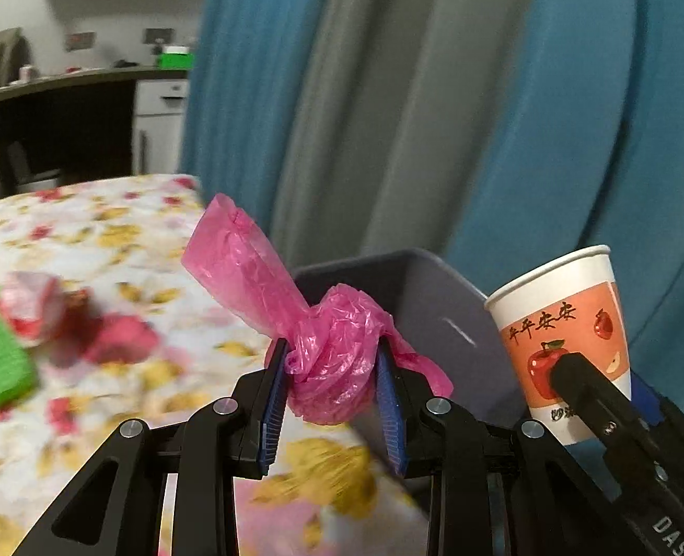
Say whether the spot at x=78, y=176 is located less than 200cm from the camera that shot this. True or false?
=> true
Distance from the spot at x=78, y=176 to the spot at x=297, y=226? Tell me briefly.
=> As the crow flies, the spot at x=297, y=226 to the spot at x=78, y=176 is 131.1cm.
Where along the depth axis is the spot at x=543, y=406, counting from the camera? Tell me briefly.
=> Seen from the camera, the spot at x=543, y=406 lies at a depth of 10.9cm.
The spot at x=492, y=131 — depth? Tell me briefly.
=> In this image, the depth of the spot at x=492, y=131 is roughly 31.9cm.
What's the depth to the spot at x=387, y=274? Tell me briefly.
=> Along the camera's viewing axis, the spot at x=387, y=274 is 38.7cm out.
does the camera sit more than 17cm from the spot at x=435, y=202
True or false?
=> true
